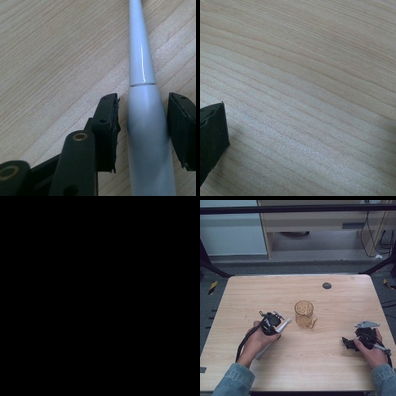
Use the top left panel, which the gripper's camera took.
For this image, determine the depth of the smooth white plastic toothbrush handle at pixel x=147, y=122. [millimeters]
The smooth white plastic toothbrush handle at pixel x=147, y=122 sits about 82 mm away.
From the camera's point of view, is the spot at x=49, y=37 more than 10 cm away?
yep
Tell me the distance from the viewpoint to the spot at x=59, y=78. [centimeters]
12.8 cm, roughly.
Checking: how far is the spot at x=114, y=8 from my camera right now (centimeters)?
About 12.0 cm.
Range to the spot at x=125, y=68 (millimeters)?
The camera is 117 mm from the spot at x=125, y=68.
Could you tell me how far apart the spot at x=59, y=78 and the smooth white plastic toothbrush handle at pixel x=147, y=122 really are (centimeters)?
They're about 7.2 cm apart.
